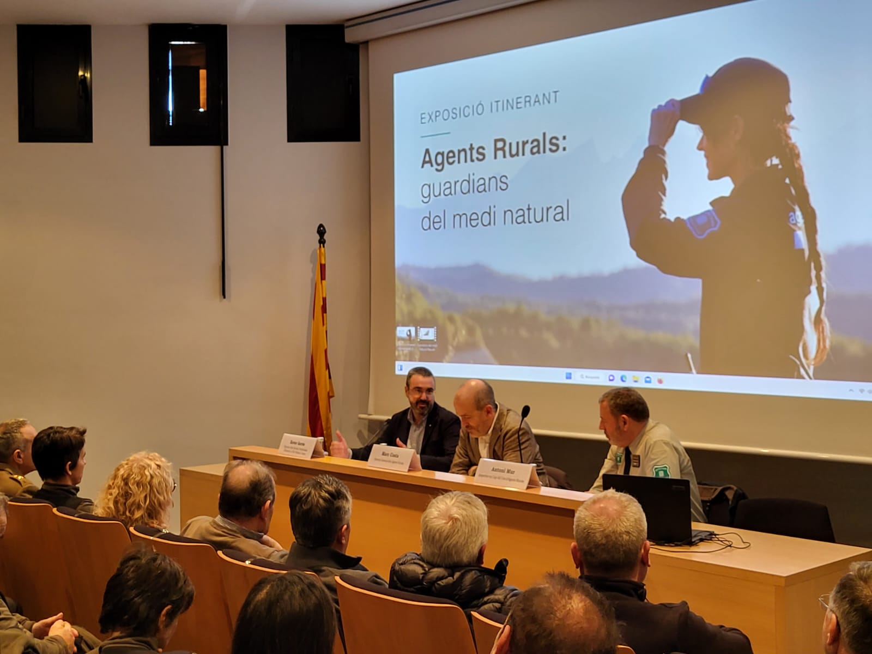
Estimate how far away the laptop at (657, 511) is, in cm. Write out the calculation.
Opposite edges: (602, 488), (690, 488)
Actual size ≈ 29.0 cm
Size in the image = 690 - 602 = 88 px
Focal length ≈ 870 px
Distance from the camera = focal length × actual size / size in the image = 870 × 29.0 / 88 = 286.7 cm
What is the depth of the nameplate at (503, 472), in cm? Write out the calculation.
Opposite edges: (474, 475), (541, 483)
Actual size ≈ 27.2 cm
Size in the image = √((541 - 474)² + (483 - 475)²) = 67 px
Distance from the camera = focal length × actual size / size in the image = 870 × 27.2 / 67 = 353.2 cm
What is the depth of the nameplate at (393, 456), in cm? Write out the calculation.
Opposite edges: (369, 454), (411, 461)
Actual size ≈ 19.7 cm
Size in the image = √((411 - 369)² + (461 - 454)²) = 43 px
Distance from the camera = focal length × actual size / size in the image = 870 × 19.7 / 43 = 398.6 cm
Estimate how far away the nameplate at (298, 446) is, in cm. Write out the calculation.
Opposite edges: (278, 447), (325, 453)
Actual size ≈ 24.3 cm
Size in the image = √((325 - 278)² + (453 - 447)²) = 47 px
Distance from the camera = focal length × actual size / size in the image = 870 × 24.3 / 47 = 449.8 cm
